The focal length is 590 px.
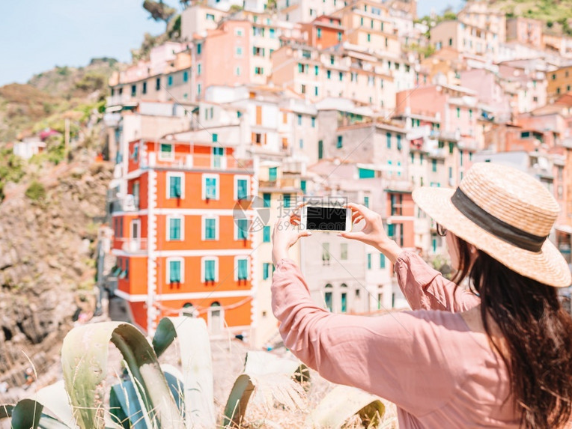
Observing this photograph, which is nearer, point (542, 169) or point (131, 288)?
point (131, 288)

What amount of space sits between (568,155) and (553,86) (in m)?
19.8

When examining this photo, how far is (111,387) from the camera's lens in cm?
253

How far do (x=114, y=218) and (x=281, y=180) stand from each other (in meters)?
9.16

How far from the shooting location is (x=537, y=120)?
38.9 metres

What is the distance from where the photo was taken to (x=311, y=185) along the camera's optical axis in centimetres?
1904

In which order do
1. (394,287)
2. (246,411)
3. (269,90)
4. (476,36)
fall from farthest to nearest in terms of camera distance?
1. (476,36)
2. (269,90)
3. (394,287)
4. (246,411)

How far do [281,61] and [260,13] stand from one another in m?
5.52

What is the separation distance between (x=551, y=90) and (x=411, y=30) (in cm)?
1380

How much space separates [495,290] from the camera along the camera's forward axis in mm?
1224

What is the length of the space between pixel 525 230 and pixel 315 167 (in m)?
24.9

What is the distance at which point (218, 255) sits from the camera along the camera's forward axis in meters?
19.0

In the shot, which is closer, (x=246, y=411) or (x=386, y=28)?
(x=246, y=411)

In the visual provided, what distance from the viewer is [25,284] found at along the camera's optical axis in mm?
26621

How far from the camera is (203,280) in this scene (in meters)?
18.8

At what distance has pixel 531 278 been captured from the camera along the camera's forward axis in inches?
46.6

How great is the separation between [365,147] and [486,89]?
1883 cm

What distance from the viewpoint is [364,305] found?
1495 cm

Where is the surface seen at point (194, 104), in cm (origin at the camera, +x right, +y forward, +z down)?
(-436, 2819, -524)

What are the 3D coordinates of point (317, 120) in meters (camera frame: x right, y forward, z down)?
(1.67, 30.96, -4.90)

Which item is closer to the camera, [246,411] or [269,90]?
[246,411]

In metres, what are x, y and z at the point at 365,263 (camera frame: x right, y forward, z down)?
(1.96, 14.51, 1.21)

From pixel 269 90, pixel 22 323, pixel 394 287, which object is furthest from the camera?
pixel 269 90
